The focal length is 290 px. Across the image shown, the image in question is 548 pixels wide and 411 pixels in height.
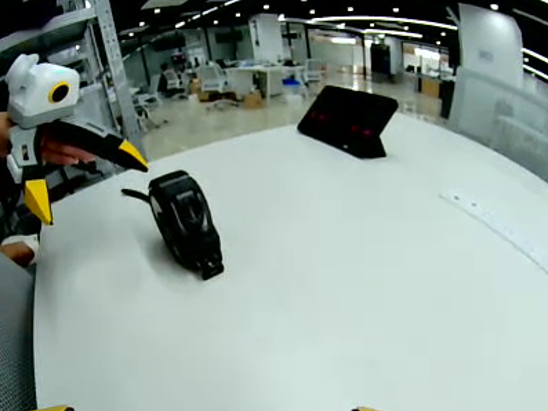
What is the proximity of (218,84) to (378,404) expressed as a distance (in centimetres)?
494.7

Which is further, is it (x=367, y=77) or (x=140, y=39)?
(x=367, y=77)

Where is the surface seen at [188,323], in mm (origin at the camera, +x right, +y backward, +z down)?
(-70, -220, 97)

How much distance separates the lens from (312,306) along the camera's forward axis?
23.6 centimetres

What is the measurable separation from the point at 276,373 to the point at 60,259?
12.39 inches

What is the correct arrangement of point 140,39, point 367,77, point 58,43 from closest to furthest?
point 58,43
point 140,39
point 367,77

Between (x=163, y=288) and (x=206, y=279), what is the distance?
4.3cm

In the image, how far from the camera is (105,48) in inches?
30.23

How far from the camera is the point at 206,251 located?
10.52 inches

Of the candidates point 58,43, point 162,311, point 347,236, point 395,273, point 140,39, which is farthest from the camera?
point 140,39

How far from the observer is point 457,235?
1.070 feet

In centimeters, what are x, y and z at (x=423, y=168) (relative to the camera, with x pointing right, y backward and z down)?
(28.0, -49.7, -8.0)

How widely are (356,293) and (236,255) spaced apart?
127mm

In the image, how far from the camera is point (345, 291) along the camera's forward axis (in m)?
0.251

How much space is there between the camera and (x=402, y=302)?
9.37 inches

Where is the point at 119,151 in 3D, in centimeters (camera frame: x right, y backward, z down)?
(-16.7, -29.2, -6.8)

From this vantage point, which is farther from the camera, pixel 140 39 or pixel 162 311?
pixel 140 39

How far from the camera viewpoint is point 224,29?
17.399 ft

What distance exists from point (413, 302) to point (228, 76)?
15.380ft

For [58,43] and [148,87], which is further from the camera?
[148,87]

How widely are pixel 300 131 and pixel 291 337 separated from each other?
1.769 ft

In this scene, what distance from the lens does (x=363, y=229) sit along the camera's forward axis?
0.333m

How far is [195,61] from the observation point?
17.565ft
